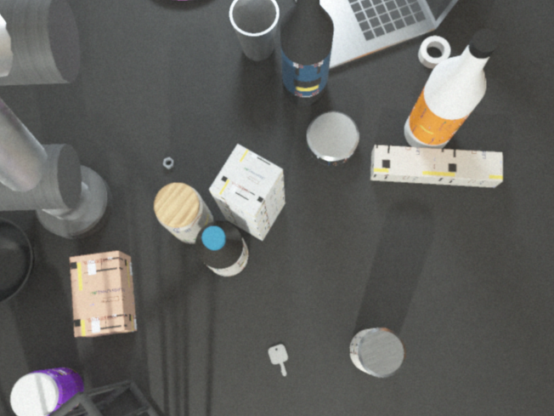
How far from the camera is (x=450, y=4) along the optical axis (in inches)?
37.29

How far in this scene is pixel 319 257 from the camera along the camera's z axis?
0.930 m

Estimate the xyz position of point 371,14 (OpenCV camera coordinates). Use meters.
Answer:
(0.164, -0.334, 1.008)

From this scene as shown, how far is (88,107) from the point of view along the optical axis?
999 mm

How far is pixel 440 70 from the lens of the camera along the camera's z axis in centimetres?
77.5

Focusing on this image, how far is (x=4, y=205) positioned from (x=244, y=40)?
1.441ft

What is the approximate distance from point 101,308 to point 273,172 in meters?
0.336

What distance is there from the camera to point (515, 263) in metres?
0.919

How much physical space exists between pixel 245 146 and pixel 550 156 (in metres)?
0.507

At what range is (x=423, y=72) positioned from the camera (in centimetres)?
99.6

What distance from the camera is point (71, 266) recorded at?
0.869 metres

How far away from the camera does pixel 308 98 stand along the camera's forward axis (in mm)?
956

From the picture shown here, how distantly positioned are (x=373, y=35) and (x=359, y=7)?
5.8 centimetres

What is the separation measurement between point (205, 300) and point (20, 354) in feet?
0.994

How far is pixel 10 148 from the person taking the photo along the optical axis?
0.681 metres

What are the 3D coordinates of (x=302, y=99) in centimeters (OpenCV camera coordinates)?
(4.1, -18.0, 95.9)

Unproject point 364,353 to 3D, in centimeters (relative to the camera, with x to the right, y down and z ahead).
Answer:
(11.8, 19.7, 77.7)

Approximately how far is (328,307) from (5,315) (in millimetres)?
518
